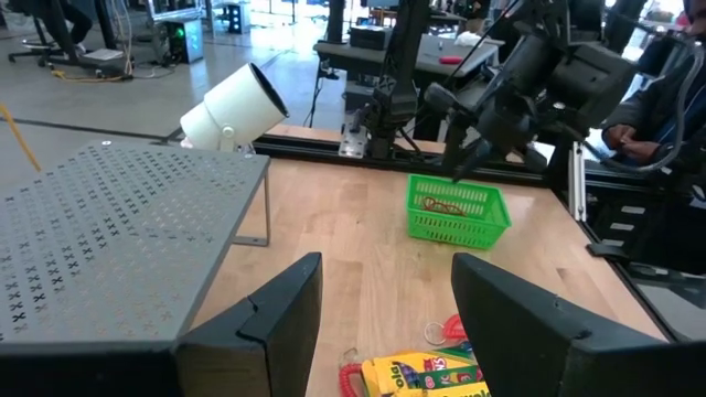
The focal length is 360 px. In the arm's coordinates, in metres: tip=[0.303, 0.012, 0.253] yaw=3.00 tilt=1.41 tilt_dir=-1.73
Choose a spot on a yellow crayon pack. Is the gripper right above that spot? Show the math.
Yellow crayon pack: pixel (439, 373)
Where the gripper would land: below the picture
Gap right in the picture ≈ 0.087 m
Gap up in the picture ≈ 0.125 m
Picture right, in the arm's axes = (cos(yaw), sin(yaw)) = (cos(3.00), sin(3.00)) = (-0.990, 0.141)
Picture up, in the arm's axes = (-sin(yaw), cos(yaw)) = (-0.141, -0.990)
Move = gap right × picture right + gap up × picture up = 0.087 × (-0.990, 0.141) + 0.125 × (-0.141, -0.990) = (-0.104, -0.111) m
Target = tip + move = (0.303, 0.012) + (-0.104, -0.111) = (0.199, -0.099) m
Distance to move = √((-0.104)² + (-0.111)²) = 0.152 m
Lined up (within 0.02 m)? 0.152 ≥ 0.02, so no
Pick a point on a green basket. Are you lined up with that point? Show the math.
Green basket: pixel (474, 229)
Where the gripper would land: below the picture
Gap right in the picture ≈ 0.177 m
Gap up in the picture ≈ 0.342 m
Picture right, in the arm's axes = (cos(yaw), sin(yaw)) = (cos(3.00), sin(3.00)) = (-0.990, 0.141)
Picture up, in the arm's axes = (-sin(yaw), cos(yaw)) = (-0.141, -0.990)
Move = gap right × picture right + gap up × picture up = 0.177 × (-0.990, 0.141) + 0.342 × (-0.141, -0.990) = (-0.223, -0.314) m
Target = tip + move = (0.303, 0.012) + (-0.223, -0.314) = (0.080, -0.302) m
Distance to move = √((-0.223)² + (-0.314)²) = 0.385 m
Lined up (within 0.02 m)? 0.385 ≥ 0.02, so no
